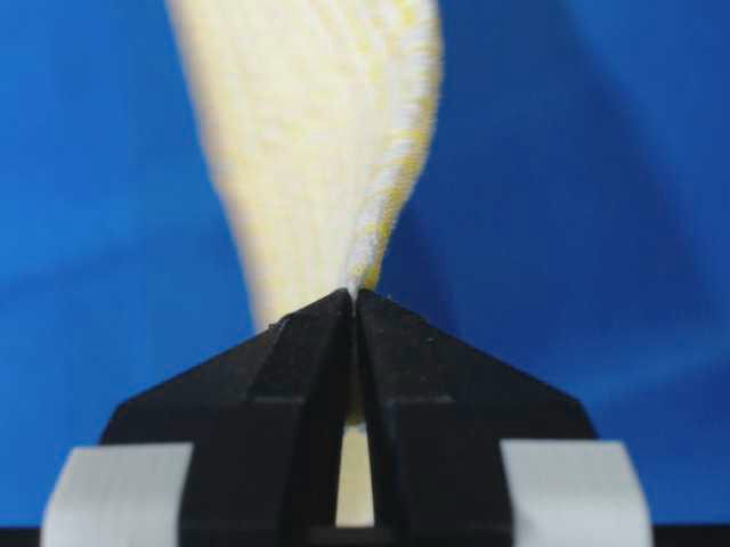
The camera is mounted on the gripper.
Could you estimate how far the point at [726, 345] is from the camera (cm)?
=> 25.2 cm from the camera.
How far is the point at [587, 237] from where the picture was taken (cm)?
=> The camera is 28.3 cm from the point at [587, 237].
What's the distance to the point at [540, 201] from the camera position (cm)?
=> Estimated at 29.5 cm.
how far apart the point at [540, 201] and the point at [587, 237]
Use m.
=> They're about 0.025 m apart.
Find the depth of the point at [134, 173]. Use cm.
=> I'd estimate 35.4 cm.
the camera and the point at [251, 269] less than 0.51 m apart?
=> Yep
